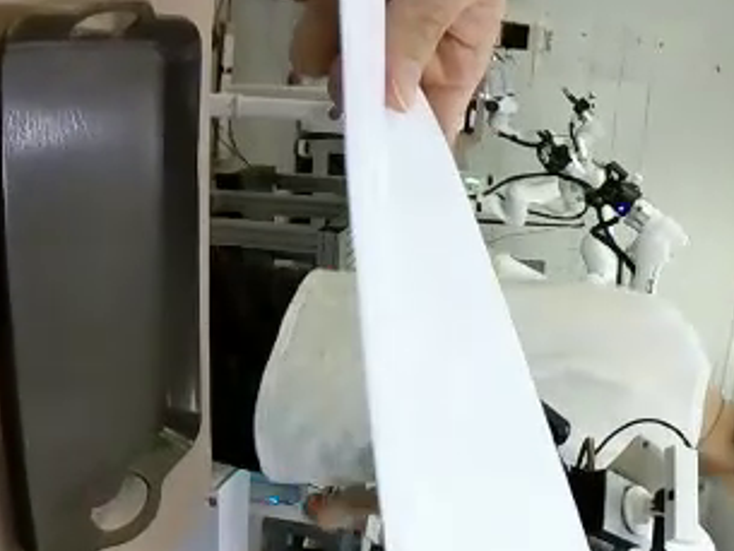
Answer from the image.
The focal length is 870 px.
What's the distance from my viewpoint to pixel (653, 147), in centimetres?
~529.1 centimetres

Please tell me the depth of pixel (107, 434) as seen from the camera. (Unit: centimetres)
~67.7 centimetres

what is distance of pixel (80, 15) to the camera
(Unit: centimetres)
~52.9 centimetres

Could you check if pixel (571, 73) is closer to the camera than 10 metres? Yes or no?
Yes

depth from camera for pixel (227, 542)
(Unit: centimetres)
~220.7 centimetres

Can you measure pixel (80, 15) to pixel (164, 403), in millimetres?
~378 millimetres

